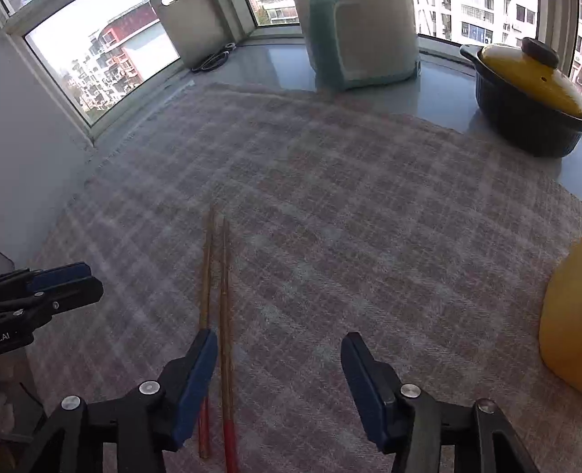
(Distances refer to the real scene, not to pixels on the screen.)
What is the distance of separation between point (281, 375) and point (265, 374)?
0.012 m

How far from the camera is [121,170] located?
1.213ft

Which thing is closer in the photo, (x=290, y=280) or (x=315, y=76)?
(x=290, y=280)

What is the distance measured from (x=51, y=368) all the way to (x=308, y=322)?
0.305 m

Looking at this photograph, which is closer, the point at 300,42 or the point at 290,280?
the point at 290,280

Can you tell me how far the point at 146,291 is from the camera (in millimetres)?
231

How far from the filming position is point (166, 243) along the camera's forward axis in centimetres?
25.7

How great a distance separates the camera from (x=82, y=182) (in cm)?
40.1

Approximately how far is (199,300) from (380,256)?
147mm

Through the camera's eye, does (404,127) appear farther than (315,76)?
No

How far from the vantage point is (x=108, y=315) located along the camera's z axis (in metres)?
0.227

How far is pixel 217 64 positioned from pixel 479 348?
26.16 inches

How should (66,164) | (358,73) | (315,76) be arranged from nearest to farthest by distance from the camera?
1. (358,73)
2. (315,76)
3. (66,164)

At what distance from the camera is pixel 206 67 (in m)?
0.530

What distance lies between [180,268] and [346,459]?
0.668 feet

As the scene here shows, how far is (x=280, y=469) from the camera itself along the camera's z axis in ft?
0.433

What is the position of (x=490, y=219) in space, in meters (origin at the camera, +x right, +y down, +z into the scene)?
(0.170, -0.019, 0.193)

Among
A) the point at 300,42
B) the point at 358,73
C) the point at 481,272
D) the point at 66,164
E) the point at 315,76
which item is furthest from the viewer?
the point at 300,42

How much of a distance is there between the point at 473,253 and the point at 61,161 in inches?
26.17

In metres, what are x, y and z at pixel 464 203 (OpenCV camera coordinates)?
(0.151, -0.032, 0.207)

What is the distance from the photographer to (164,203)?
11.50 inches

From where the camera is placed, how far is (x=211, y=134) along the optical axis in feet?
1.133

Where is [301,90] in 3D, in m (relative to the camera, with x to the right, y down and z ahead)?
(0.017, -0.207, 0.357)
